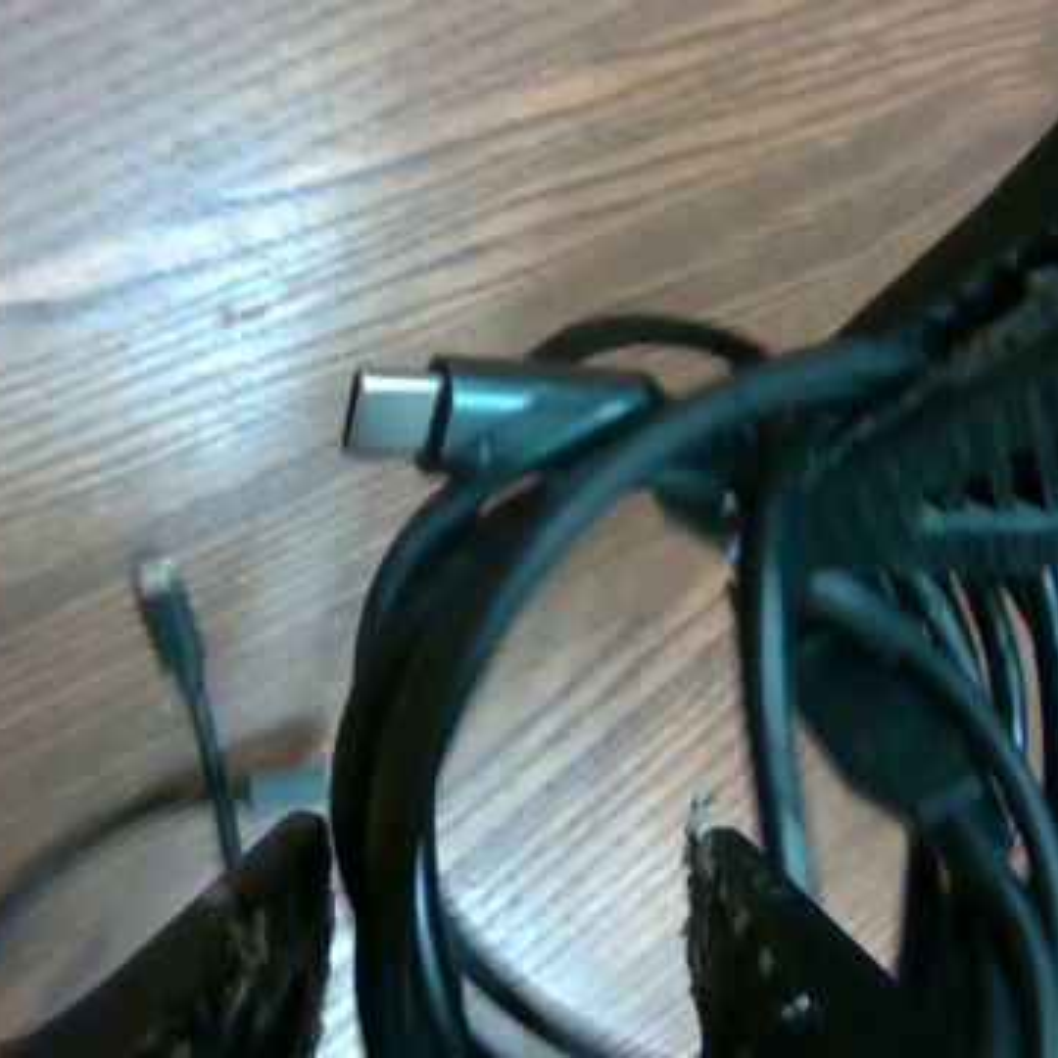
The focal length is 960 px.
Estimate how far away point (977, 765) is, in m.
0.125
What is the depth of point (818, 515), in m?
0.104
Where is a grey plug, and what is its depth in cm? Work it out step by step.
Position in the image: (465, 409)
Edges: (500, 462), (507, 359)
Size in pixels = sqrt((507 - 500)^2 + (462 - 359)^2) = 103 px
Actual size: about 1.1 cm
Distance from the camera = focal length * actual size / size in pixels = 960 * 1.1 / 103 = 10.3 cm
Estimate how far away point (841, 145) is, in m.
0.330
